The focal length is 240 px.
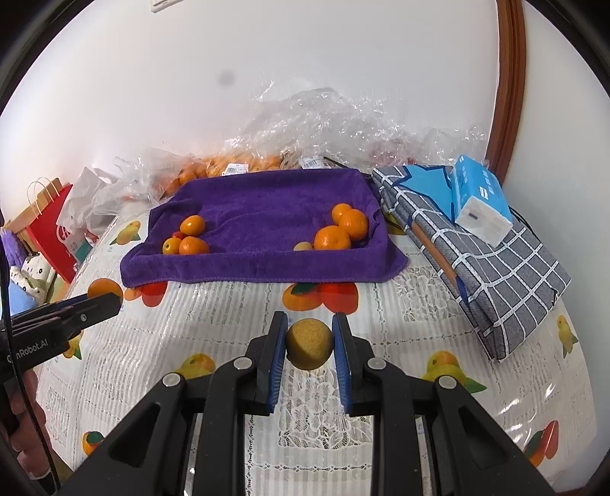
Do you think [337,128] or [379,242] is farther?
[337,128]

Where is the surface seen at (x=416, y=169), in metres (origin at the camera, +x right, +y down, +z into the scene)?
(0.186, -0.157, 0.360)

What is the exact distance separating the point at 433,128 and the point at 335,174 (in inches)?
11.85

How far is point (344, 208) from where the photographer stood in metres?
0.317

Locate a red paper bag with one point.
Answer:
[49, 232]

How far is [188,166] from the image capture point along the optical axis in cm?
45.2

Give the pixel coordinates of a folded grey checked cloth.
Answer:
(480, 259)

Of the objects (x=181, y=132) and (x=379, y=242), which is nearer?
(x=379, y=242)

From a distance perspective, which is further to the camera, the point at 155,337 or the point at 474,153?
the point at 474,153

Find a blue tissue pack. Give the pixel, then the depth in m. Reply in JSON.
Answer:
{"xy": [480, 198], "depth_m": 0.248}

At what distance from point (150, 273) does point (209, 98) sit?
415 mm

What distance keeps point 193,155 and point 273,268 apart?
404 mm

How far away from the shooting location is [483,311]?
0.640ft

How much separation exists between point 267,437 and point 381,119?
0.554 meters

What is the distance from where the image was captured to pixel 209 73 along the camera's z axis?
1.201 feet

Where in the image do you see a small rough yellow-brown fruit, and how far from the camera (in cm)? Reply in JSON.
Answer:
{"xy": [309, 344], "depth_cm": 10.3}

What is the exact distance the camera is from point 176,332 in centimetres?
22.9

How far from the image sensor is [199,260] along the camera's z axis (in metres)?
0.259

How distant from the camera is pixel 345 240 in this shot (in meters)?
0.267

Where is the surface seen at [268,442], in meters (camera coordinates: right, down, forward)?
(-0.035, 0.154, 0.151)

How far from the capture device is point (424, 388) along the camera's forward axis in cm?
6.8
